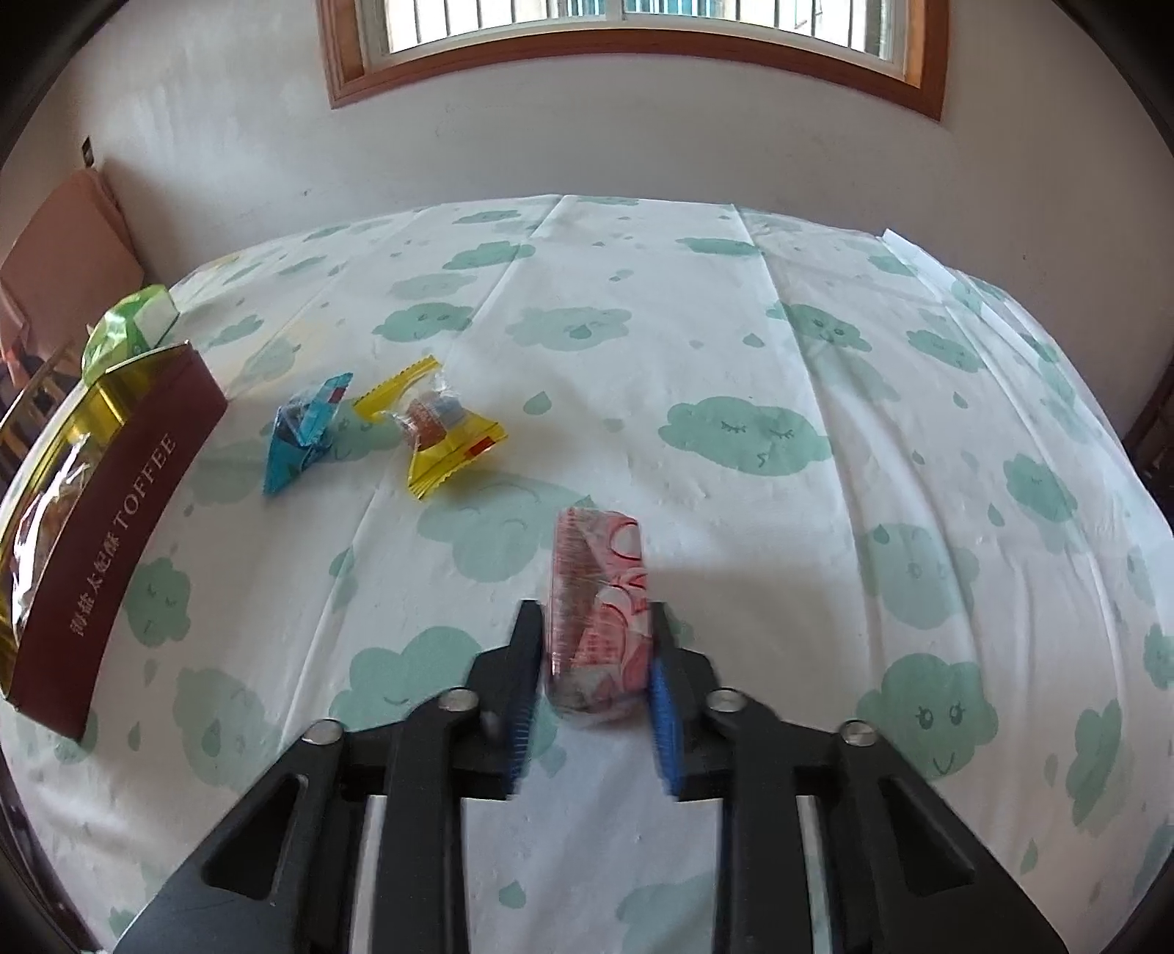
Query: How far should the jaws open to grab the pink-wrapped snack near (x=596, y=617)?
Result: Maybe 2.4 cm.
